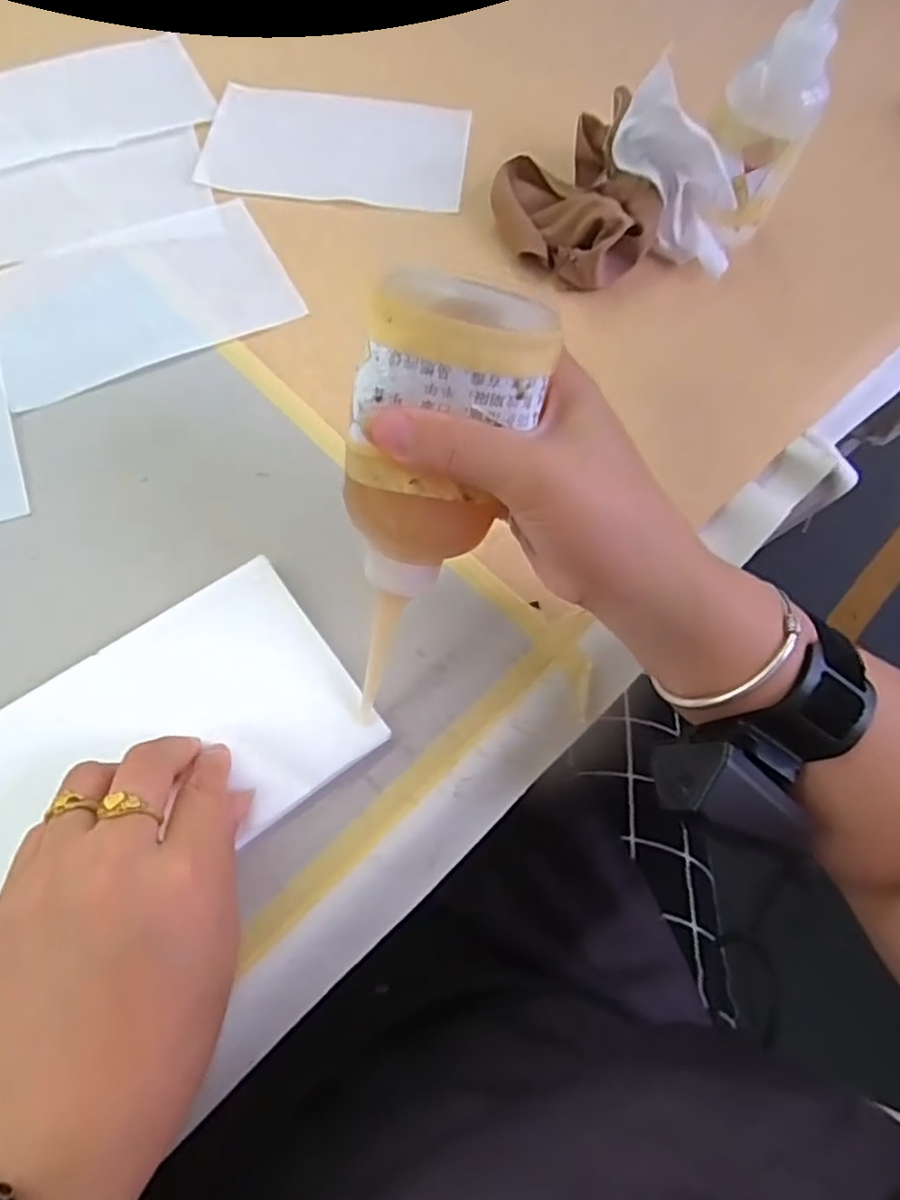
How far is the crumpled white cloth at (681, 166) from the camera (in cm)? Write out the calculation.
Opposite edges: (638, 85), (723, 273)
Actual size: about 12.4 cm
Size in the image = sqrt((723 - 638)^2 + (273 - 85)^2) = 206 px
Focal length: about 680 px
Depth = focal length * actual size / size in the image = 680 * 12.4 / 206 = 40.9 cm
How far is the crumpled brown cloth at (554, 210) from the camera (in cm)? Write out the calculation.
Opposite edges: (490, 193), (631, 100)
Actual size: about 10.6 cm
Size in the image = sqrt((631 - 490)^2 + (193 - 100)^2) = 169 px
Depth = focal length * actual size / size in the image = 680 * 10.6 / 169 = 42.7 cm
